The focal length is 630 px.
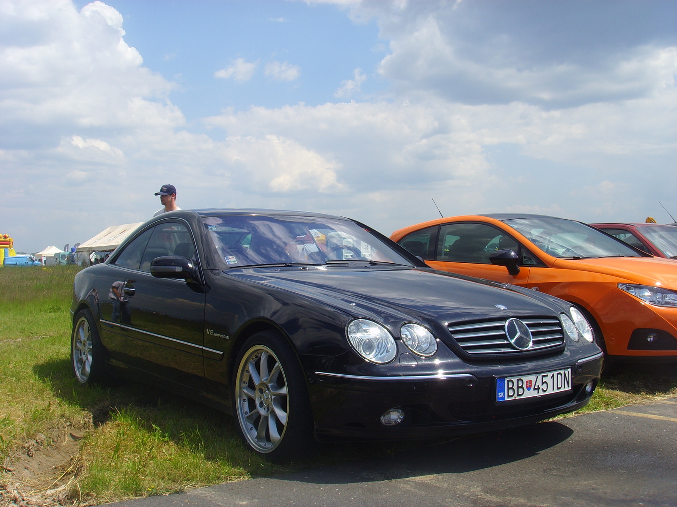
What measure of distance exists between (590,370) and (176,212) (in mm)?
3124

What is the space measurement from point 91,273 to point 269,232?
2133mm

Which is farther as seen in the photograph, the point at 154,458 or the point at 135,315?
the point at 135,315

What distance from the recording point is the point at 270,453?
10.8ft

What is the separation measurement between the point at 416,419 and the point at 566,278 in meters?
3.04

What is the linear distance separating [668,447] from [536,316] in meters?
1.07

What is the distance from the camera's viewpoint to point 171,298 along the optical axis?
4285 millimetres

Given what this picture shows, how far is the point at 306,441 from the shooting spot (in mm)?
3195

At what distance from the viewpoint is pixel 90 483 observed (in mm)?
3031

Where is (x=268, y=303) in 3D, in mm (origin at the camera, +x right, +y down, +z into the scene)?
(-383, 274, 3465)

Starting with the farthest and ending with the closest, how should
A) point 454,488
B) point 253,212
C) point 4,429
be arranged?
point 253,212, point 4,429, point 454,488

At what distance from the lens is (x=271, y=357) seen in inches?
135

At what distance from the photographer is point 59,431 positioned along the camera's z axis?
419cm

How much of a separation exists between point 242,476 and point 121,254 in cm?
295

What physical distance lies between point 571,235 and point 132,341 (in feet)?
14.4

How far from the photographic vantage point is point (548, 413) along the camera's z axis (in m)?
3.38

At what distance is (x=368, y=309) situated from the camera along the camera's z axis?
10.6 ft

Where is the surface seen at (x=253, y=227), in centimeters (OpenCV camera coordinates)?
(-60, -19, 448)

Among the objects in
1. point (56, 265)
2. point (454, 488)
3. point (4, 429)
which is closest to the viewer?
point (454, 488)

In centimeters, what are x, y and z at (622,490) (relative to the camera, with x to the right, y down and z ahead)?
(130, 109, 288)

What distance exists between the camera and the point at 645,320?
505cm

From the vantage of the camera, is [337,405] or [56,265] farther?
[56,265]

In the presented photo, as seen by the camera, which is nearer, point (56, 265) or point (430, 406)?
point (430, 406)
